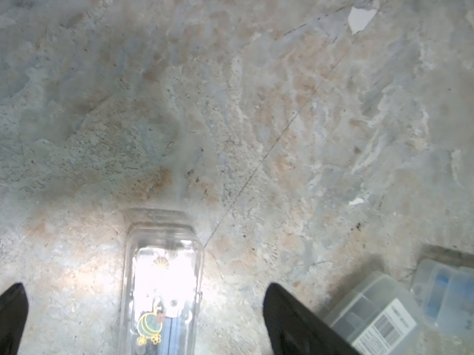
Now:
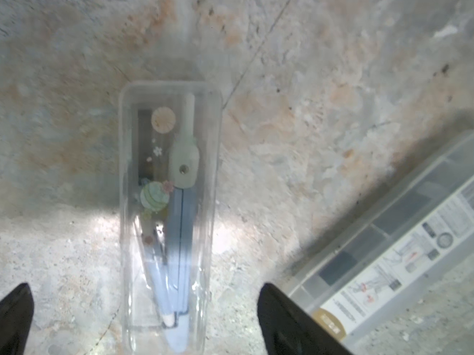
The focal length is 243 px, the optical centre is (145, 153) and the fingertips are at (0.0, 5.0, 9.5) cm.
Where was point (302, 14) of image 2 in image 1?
[260, 185]
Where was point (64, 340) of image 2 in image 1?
out of view
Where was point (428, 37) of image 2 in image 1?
[345, 204]
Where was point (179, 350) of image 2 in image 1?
out of view
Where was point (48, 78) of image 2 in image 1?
[71, 219]
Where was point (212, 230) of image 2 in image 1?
[193, 349]
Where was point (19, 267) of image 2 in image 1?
out of view
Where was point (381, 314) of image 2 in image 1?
out of view
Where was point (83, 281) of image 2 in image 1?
out of view
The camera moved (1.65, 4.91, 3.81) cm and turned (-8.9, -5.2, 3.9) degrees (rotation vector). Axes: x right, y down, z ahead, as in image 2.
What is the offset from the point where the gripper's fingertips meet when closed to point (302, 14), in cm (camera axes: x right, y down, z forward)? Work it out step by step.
Same point in image 1: (260, 185)
Lens distortion: small, but non-square pixels can throw off triangulation
Depth by eye ~ 11.0 cm
Right of the camera ~ 7.1 cm
Down from the camera ~ -5.9 cm
Offset = (right, down, depth) - fingertips = (7.1, -5.9, 11.0) - (0.0, 5.0, 9.5) = (7.1, -10.9, 1.5) cm
If I closed now, would that point be between the fingertips? no
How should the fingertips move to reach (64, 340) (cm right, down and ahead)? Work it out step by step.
Same point in image 1: out of view, so can't triangulate
Depth by eye ~ 14.5 cm
Right of the camera ~ -4.8 cm
Down from the camera ~ 10.4 cm
Offset = (right, down, depth) - fingertips = (-4.8, 10.4, 14.5) - (0.0, 5.0, 9.5) = (-4.8, 5.4, 5.0) cm
If I closed now, would that point be between the fingertips? no
